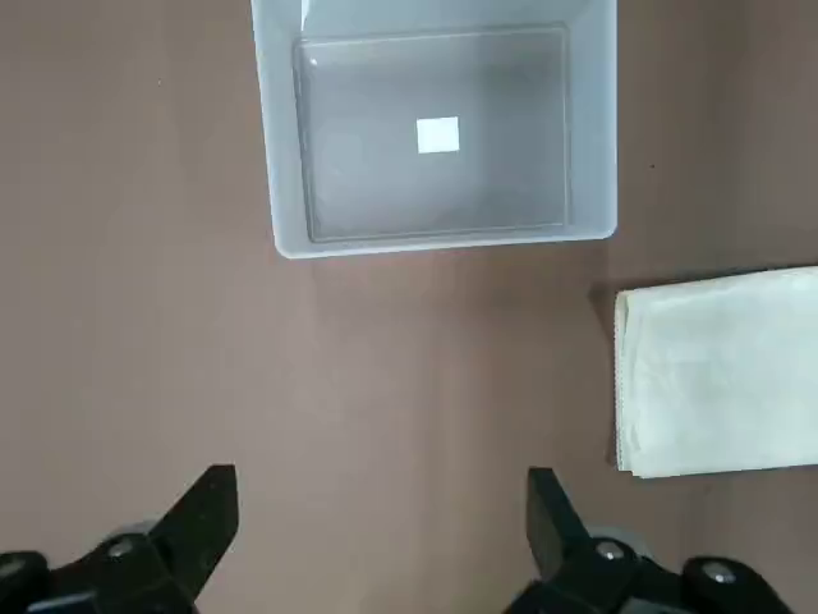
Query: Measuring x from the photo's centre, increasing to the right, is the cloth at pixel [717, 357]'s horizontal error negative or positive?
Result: positive
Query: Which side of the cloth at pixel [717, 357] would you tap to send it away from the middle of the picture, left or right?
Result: left
